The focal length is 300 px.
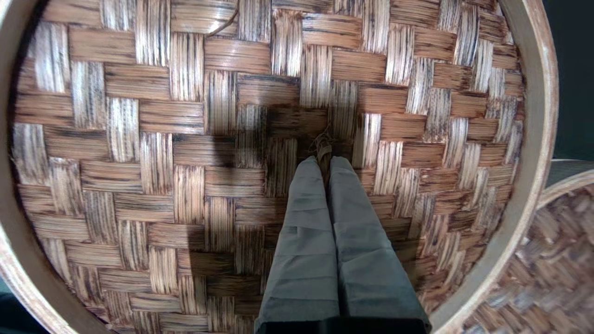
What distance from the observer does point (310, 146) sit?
0.469 feet
